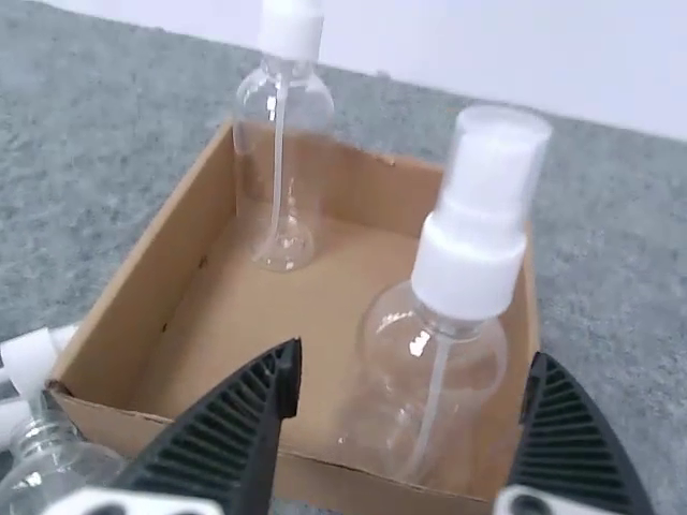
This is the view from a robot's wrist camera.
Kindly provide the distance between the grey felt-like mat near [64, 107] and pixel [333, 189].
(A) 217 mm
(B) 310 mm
(A)
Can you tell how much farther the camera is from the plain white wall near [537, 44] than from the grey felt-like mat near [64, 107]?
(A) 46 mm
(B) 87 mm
(B)
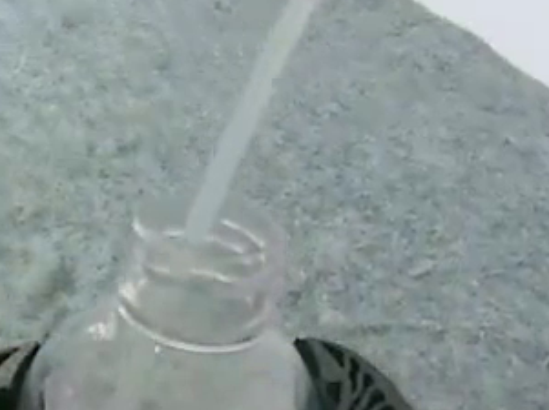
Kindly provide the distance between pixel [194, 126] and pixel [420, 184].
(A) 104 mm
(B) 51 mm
(A)
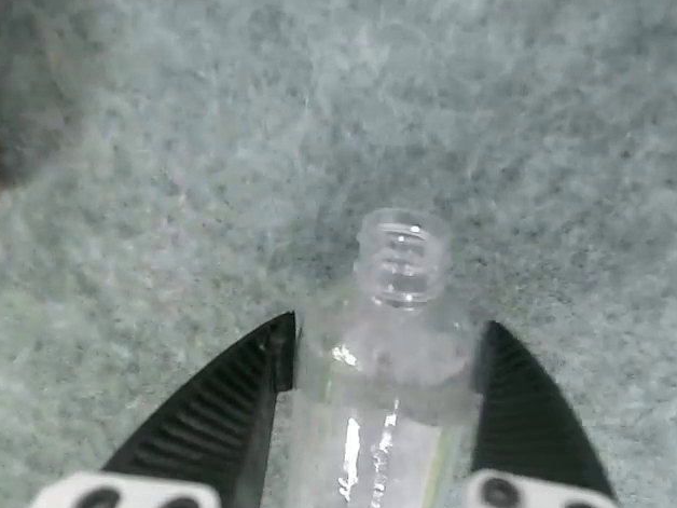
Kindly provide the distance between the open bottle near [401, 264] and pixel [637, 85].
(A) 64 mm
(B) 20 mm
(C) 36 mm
(A)
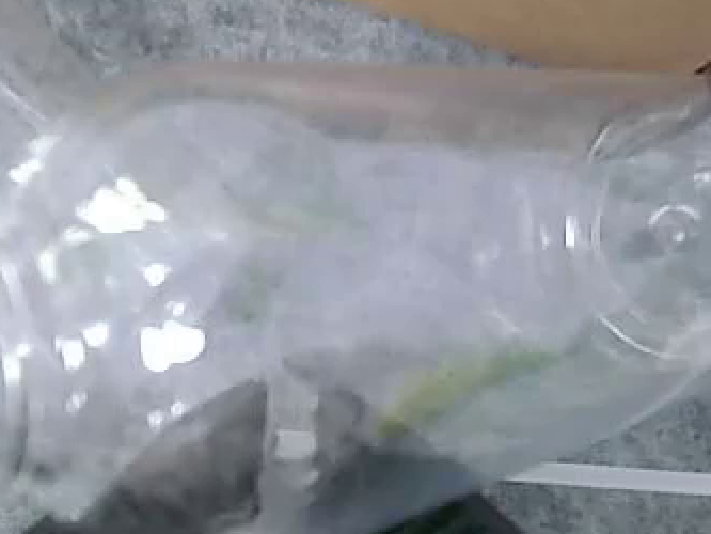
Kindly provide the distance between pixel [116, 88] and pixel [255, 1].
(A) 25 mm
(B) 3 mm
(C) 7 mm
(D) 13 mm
(A)
